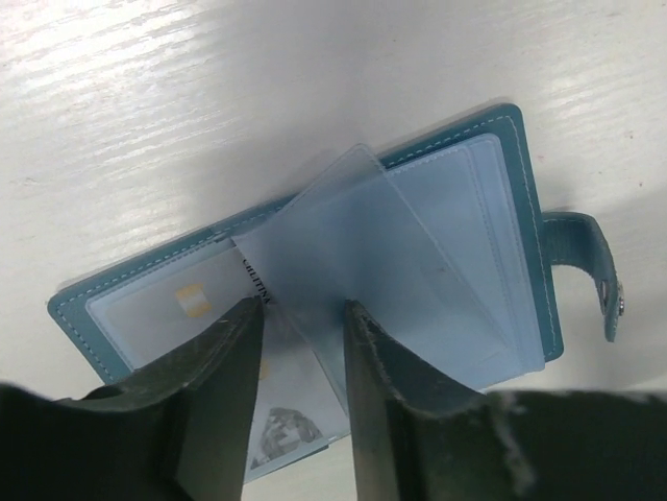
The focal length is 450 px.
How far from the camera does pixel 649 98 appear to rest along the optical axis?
14.4cm

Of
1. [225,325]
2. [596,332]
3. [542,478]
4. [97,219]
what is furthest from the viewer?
[596,332]

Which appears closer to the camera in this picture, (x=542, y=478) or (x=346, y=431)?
(x=542, y=478)

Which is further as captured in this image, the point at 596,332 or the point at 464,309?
the point at 596,332

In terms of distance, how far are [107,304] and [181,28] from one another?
8.9 cm

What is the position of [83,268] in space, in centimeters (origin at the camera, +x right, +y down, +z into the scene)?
(-8.0, 0.6, 14.1)

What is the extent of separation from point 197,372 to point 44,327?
0.317ft

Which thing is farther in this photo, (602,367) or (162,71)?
(602,367)

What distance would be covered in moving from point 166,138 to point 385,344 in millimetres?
84

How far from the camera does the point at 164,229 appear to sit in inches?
5.47

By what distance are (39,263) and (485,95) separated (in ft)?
0.480

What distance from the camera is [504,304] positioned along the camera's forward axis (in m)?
0.160

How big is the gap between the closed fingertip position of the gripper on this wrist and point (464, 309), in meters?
0.056

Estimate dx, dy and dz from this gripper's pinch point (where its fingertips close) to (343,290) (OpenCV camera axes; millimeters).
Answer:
(13, -5, 1)

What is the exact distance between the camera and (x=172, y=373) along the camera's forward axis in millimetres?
83

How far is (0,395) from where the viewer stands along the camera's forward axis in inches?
1.29

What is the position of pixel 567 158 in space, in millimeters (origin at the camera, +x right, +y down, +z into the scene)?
(76, -30, 149)

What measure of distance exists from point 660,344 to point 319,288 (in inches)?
5.89

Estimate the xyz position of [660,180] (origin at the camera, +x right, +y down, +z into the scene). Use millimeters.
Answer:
(112, -24, 157)

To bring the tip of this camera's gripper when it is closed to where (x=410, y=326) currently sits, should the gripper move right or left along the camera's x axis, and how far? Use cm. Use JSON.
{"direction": "right", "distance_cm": 3.7}

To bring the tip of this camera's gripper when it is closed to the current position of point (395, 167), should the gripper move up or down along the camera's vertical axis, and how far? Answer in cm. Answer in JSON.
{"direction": "up", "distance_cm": 4.3}

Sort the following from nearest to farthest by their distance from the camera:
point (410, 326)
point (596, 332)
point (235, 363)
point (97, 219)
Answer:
1. point (235, 363)
2. point (97, 219)
3. point (410, 326)
4. point (596, 332)

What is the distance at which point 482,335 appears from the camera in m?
0.164

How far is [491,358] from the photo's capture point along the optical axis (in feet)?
0.553

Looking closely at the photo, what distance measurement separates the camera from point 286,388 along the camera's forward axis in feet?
0.529

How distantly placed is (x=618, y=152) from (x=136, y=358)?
0.584ft

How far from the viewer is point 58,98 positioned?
0.392 feet
